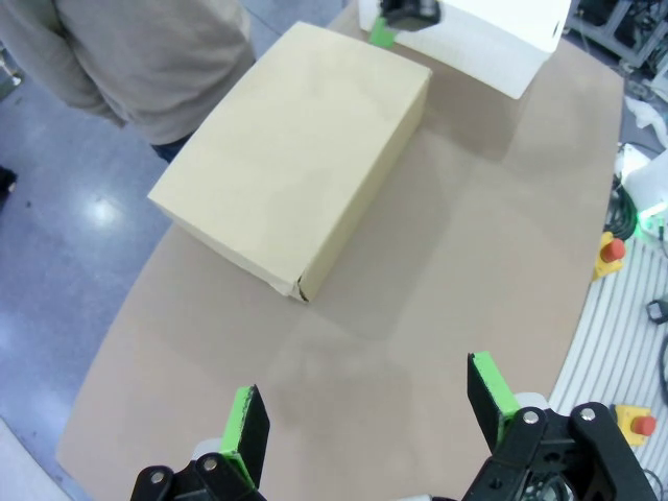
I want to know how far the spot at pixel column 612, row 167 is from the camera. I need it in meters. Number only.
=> 0.553
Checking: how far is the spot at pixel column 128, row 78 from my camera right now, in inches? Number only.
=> 18.3
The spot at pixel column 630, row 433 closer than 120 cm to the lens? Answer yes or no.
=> Yes.
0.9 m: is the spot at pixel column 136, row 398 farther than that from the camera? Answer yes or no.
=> No.
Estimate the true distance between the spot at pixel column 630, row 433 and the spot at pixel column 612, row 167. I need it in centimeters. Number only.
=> 49.4
